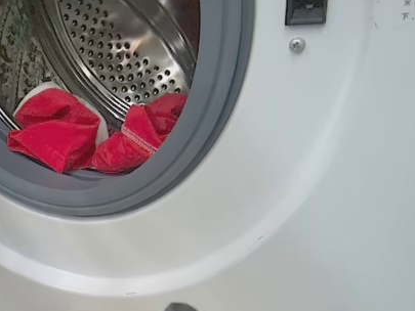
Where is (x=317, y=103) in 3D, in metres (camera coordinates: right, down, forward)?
(0.064, -0.029, 0.363)

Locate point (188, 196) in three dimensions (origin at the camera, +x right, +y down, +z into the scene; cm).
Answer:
(-1.4, 3.2, 42.1)

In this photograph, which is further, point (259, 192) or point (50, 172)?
point (50, 172)

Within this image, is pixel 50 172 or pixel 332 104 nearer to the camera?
pixel 332 104

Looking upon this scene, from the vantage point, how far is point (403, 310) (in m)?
0.382

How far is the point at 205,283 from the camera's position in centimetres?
42.5

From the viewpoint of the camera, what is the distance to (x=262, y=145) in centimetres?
38.5

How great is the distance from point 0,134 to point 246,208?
0.280 m

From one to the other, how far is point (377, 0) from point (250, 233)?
0.556ft

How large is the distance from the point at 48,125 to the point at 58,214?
0.096m

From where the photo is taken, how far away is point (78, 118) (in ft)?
1.686

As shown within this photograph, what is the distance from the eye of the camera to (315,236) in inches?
14.93

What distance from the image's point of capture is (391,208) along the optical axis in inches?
14.04

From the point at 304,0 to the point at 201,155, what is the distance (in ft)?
0.398

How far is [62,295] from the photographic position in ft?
1.621

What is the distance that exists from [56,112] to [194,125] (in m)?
0.189

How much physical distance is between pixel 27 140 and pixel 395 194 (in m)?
0.335

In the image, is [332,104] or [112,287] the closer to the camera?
[332,104]

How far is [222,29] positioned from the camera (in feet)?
1.185

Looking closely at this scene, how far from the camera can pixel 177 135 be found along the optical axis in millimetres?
401

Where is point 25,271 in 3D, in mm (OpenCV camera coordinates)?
(-184, 116, 502)
